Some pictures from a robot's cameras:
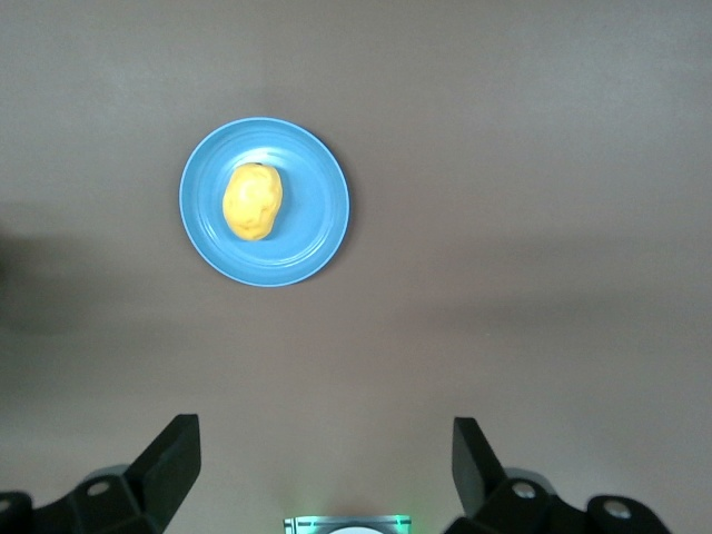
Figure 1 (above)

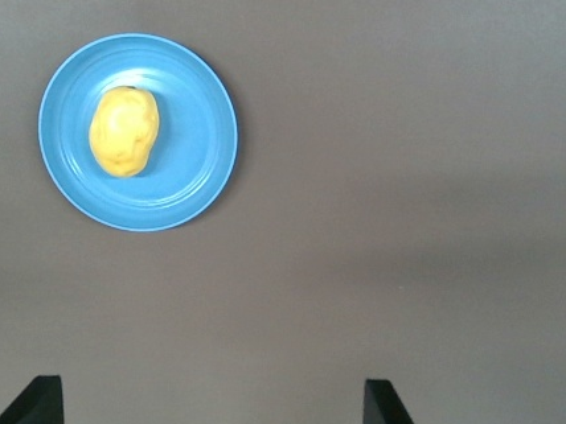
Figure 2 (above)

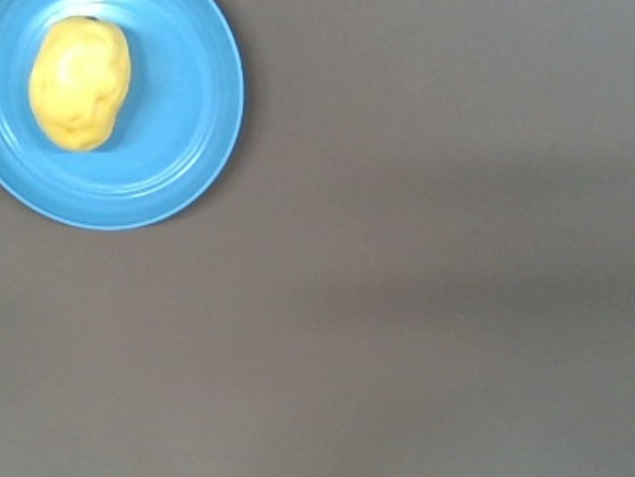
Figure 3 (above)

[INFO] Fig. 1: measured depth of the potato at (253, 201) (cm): 47.8
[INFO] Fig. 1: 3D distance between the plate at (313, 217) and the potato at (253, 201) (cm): 8.2
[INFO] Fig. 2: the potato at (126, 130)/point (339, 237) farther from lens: point (339, 237)
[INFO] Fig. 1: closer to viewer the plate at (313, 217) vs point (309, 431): plate at (313, 217)
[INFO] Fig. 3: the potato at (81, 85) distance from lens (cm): 43.2
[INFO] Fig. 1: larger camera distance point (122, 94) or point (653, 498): point (653, 498)
